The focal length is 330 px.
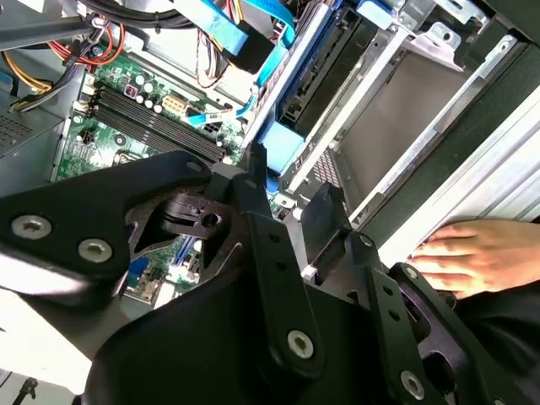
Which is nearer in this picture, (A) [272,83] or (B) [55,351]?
(B) [55,351]

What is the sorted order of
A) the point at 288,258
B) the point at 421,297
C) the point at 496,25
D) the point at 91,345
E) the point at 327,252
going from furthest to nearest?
the point at 496,25, the point at 327,252, the point at 421,297, the point at 288,258, the point at 91,345

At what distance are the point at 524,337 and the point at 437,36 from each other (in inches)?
22.66

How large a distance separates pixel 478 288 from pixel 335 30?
35.4 cm

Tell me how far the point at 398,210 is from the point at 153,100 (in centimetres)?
24.5

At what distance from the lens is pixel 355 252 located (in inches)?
4.44

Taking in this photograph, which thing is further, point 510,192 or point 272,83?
point 510,192

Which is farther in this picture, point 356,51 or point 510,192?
point 510,192

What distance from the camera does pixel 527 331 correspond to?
526mm

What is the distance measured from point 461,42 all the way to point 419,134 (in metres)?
0.047

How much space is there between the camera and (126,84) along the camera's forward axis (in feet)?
1.031

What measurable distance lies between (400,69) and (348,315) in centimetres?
27.3

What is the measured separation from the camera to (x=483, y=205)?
0.397 m

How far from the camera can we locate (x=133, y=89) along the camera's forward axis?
31.2cm

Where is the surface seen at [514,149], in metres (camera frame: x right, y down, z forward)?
(0.268, -0.056, 0.360)

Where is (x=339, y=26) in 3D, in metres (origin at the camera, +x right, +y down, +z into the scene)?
(0.036, -0.088, 0.168)

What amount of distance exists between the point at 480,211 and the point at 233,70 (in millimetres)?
332

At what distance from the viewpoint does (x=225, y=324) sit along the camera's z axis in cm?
6.8

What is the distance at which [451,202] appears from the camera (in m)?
0.397

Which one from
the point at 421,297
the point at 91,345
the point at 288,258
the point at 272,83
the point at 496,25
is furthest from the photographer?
the point at 272,83

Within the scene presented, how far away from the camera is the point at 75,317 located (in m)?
0.062

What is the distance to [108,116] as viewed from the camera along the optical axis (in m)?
0.327

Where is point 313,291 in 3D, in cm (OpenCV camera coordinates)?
(1.2, 2.4, 8.9)
